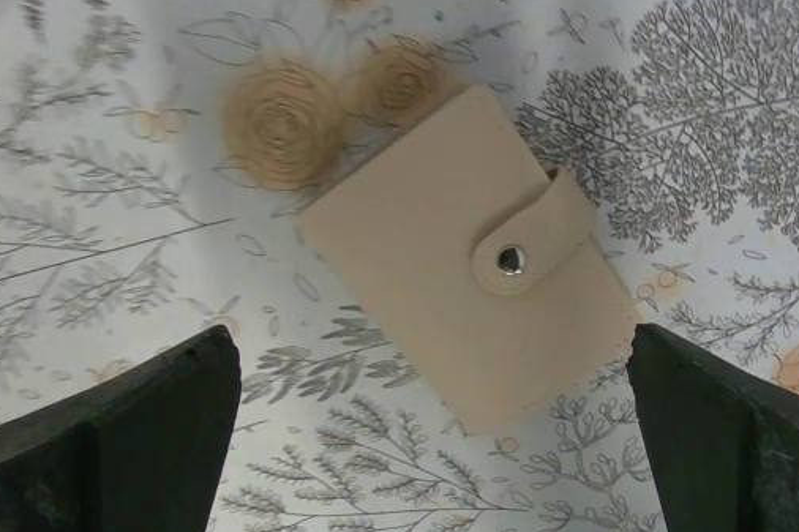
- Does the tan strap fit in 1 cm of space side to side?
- no
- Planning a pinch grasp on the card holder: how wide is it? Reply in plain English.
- Best guess: 10.6 cm.
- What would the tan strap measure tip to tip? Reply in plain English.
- Estimated 4.6 cm.
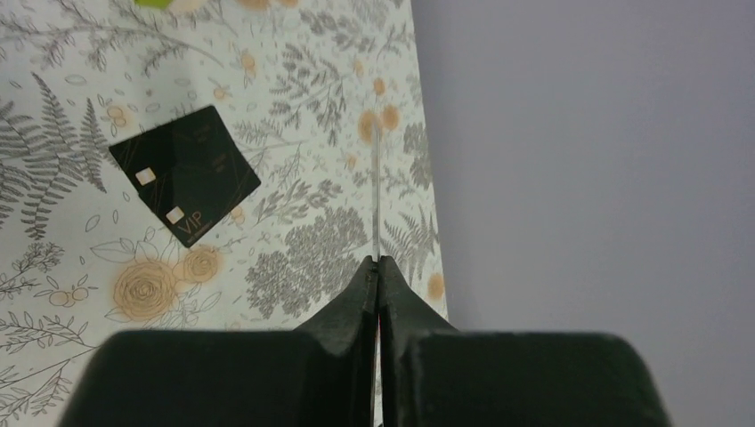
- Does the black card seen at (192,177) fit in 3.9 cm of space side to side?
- no
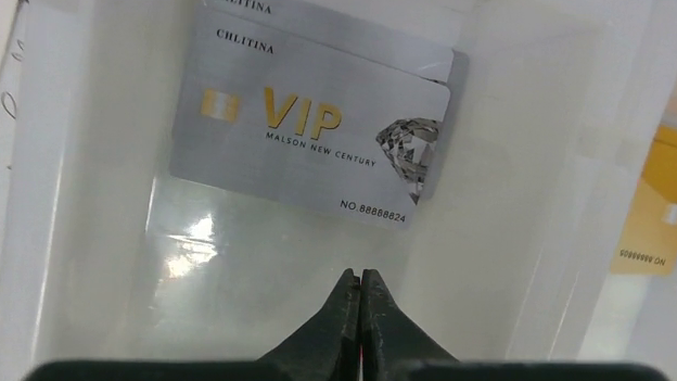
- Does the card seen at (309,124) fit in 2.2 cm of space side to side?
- no
